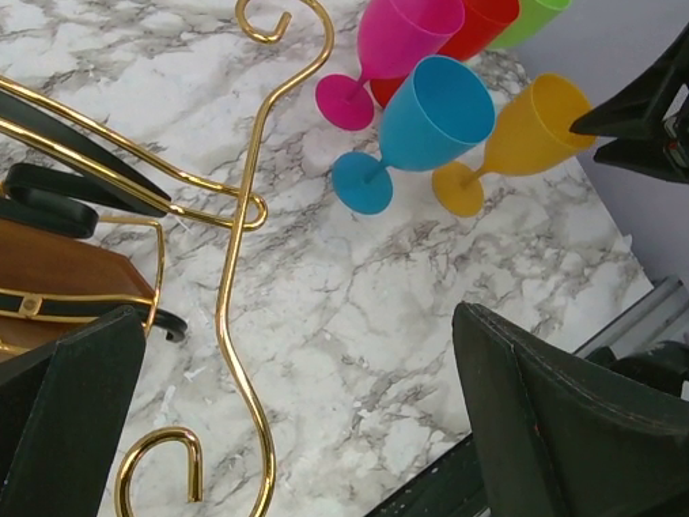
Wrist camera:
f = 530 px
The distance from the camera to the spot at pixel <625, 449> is seven centimetres.
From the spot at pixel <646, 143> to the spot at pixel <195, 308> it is forty-three centimetres.
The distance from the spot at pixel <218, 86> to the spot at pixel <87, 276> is twenty-four centimetres.
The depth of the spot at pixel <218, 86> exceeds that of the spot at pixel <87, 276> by thirteen centimetres.
